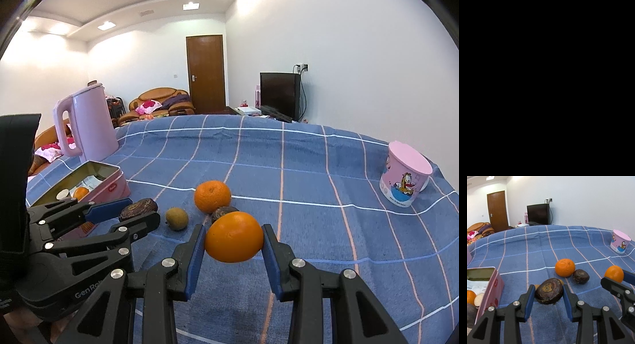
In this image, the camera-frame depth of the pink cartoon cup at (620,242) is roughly 281 mm.
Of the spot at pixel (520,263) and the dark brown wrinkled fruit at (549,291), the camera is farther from the spot at pixel (520,263).
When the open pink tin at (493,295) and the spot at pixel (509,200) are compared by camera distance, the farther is the spot at pixel (509,200).
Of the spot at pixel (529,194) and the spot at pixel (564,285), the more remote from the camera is the spot at pixel (529,194).
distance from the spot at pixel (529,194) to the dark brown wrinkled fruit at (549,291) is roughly 2458 mm
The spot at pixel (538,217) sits 1622 mm from the camera.
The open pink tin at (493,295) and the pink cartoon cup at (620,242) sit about 464 mm from each other.
